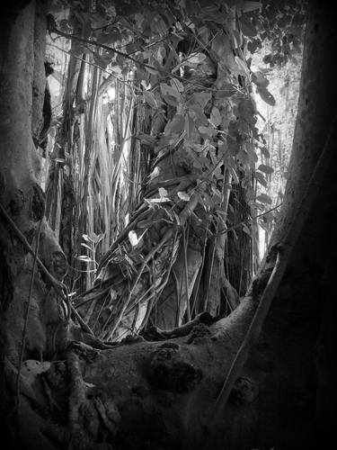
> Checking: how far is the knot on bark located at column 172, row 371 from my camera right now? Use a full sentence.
From the viewpoint of this photo, the knot on bark located at column 172, row 371 is 1.93 m away.
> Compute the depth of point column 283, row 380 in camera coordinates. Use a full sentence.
Relative to the camera, point column 283, row 380 sits at a depth of 1.95 m.
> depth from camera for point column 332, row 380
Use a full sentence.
The camera sees point column 332, row 380 at a depth of 1.82 m.
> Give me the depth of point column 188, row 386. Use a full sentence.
From the look of it, point column 188, row 386 is 1.93 m from the camera.
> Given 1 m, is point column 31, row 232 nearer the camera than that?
No.
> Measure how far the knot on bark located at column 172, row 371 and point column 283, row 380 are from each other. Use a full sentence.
Point column 283, row 380 lies at a distance from the knot on bark located at column 172, row 371 of about 0.31 m.
